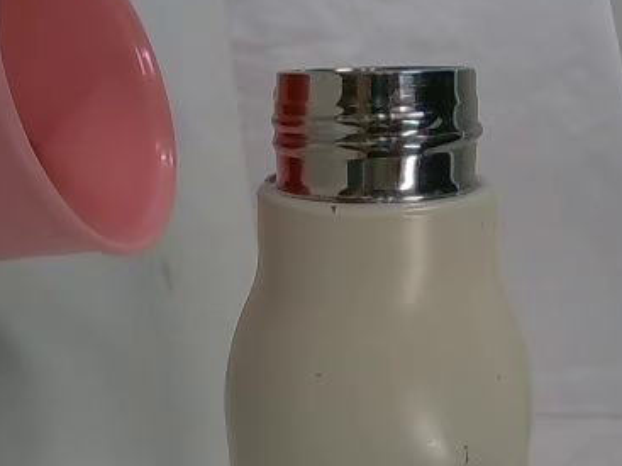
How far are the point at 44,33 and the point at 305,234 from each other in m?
0.08

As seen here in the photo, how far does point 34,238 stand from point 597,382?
47.5 cm

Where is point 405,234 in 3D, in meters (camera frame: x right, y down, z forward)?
(0.017, 0.000, 0.116)

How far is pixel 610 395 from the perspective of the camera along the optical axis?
1.628ft

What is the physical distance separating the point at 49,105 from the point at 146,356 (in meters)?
0.17

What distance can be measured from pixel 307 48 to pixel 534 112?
201 mm

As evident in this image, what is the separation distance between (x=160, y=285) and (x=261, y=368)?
8.83 inches

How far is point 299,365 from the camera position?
12.2 centimetres

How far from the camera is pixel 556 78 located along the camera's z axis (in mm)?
543

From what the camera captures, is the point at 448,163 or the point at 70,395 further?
the point at 70,395

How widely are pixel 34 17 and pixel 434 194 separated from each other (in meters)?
0.10

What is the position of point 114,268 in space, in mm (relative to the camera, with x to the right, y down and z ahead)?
(-87, 16, 300)

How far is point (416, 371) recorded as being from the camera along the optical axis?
118 millimetres

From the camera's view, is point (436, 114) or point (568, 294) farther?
point (568, 294)

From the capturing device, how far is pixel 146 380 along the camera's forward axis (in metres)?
0.31

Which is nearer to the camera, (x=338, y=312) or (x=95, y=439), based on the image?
(x=338, y=312)

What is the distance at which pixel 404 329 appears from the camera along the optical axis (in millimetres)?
118

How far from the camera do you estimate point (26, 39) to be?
6.24 inches

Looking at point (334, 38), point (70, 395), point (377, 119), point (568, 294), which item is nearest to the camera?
point (377, 119)

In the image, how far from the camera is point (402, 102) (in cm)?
11.6

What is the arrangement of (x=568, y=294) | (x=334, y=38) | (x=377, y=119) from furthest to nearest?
1. (x=334, y=38)
2. (x=568, y=294)
3. (x=377, y=119)

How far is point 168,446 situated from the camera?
31.5 cm

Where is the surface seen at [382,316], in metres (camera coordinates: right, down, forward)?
(0.013, 0.015, 0.117)
